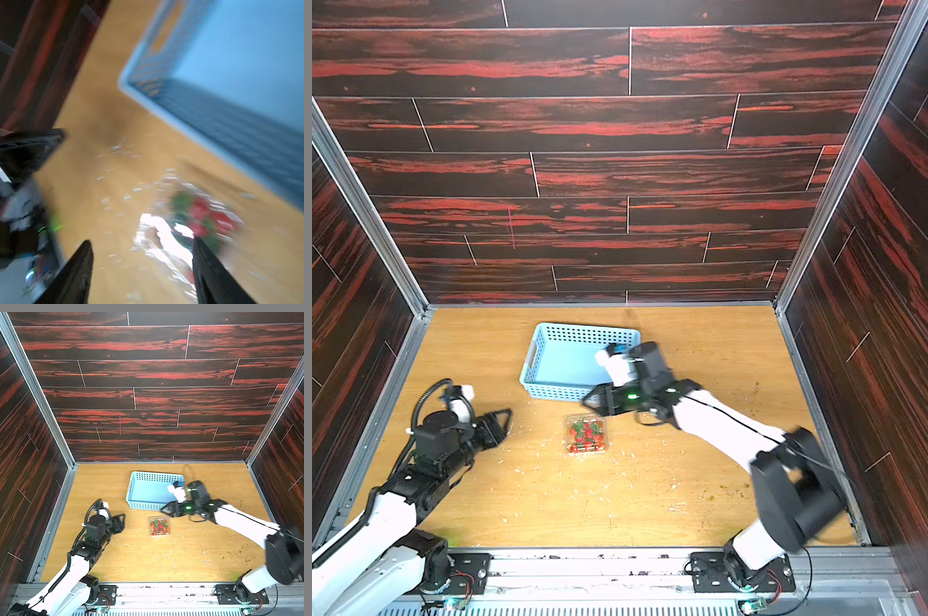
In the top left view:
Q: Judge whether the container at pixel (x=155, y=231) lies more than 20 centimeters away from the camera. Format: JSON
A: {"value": true}
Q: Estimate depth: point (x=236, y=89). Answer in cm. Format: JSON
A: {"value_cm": 23.6}
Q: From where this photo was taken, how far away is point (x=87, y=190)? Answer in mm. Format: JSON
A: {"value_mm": 373}
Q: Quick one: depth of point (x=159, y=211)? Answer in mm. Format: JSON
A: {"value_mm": 260}
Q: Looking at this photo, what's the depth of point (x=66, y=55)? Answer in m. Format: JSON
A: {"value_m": 0.538}
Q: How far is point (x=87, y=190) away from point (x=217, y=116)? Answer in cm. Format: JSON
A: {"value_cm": 29.7}
